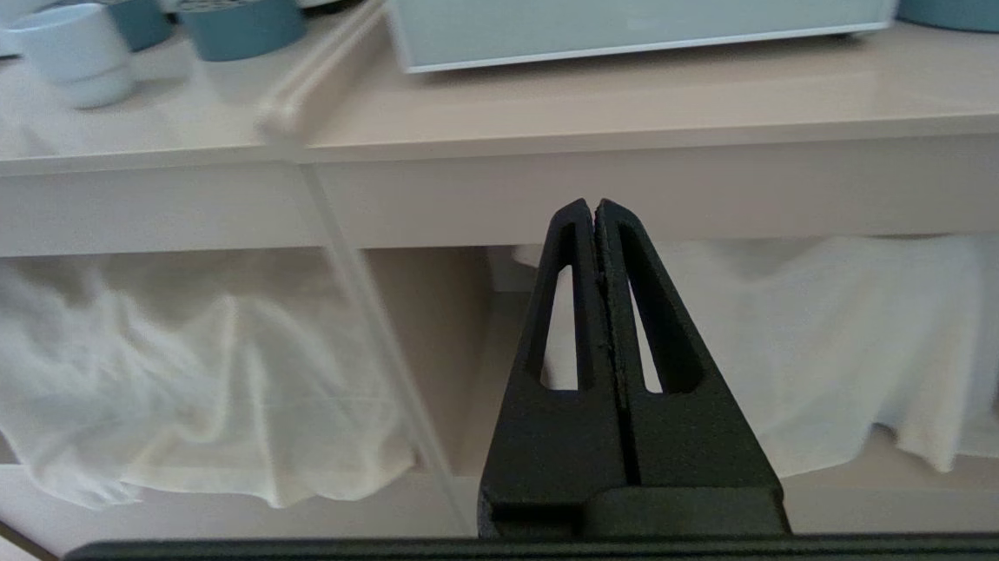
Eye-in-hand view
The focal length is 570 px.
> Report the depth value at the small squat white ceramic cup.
Somewhere near 18.7 in.
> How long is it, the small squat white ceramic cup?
Roughly 4.0 in at its longest.
